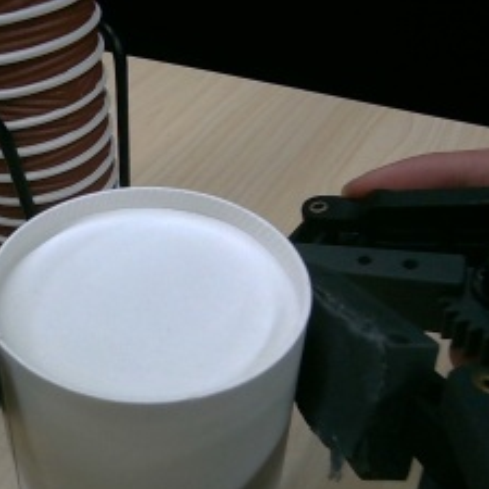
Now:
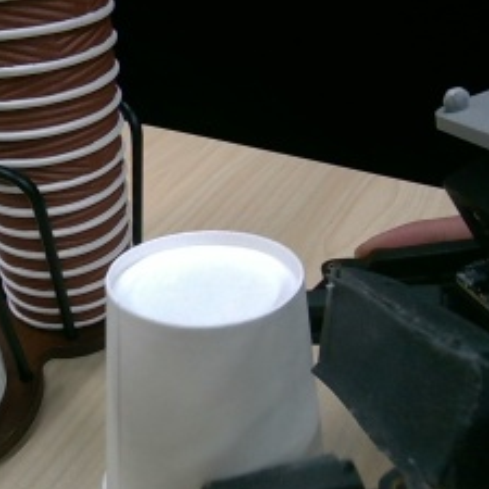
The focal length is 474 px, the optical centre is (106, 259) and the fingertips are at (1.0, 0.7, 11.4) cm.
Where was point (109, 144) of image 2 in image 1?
[86, 73]
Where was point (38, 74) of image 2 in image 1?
out of view
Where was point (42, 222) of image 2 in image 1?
[12, 164]
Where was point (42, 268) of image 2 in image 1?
[18, 215]
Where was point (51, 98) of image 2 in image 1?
[11, 16]
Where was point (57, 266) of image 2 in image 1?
[33, 212]
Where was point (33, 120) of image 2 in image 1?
out of view
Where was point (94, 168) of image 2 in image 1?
[70, 101]
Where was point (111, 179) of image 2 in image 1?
[91, 113]
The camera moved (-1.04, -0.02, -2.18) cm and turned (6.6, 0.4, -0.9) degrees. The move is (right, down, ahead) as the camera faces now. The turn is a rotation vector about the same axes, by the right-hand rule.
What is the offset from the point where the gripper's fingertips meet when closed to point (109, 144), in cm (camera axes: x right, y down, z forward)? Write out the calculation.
Same point in image 1: (86, 73)
Lens distortion: small
Corrected for the turn = (86, 73) rotated by (-6.6, -0.4, 0.9) degrees = (86, 133)
Parallax in x = 86 − 109 = -23 px
Pixels from centre = 86 − 106 = -20 px
Depth = (focal length × move right − pixels from centre × move ahead) / parallax = (474 × (-1.04) − (-20) × (-2.18)) / (-23) = (-492.96 − 43.6) / (-23) = -536.56 / (-23) = 23.3 cm
Right of the camera = (x − centre x) × depth / focal length = (109 − 106) × 23.3 / 474 = 0.1 cm
Down from the camera = (y − centre y) × depth / focal length = (144 − 259) × 23.3 / 474 = -5.7 cm
Offset = (right, down, depth) − fingertips = (0.1, -5.7, 23.3) − (1.0, 0.7, 11.4) = (-0.9, -6.4, 11.9) cm
Between the fingers? no
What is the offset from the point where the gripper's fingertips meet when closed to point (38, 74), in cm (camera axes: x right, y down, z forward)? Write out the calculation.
Same point in image 1: out of view, so can't triangulate
Estimated depth ≈ 20.0 cm
Right of the camera = (x − centre x) × depth / focal length = (38 − 106) × 20.0 / 474 = -2.9 cm
Down from the camera = (y − centre y) × depth / focal length = (74 − 259) × 20.0 / 474 = -7.8 cm
Offset = (right, down, depth) − fingertips = (-2.9, -7.8, 20.0) − (1.0, 0.7, 11.4) = (-3.9, -8.5, 8.6) cm
Between the fingers? no
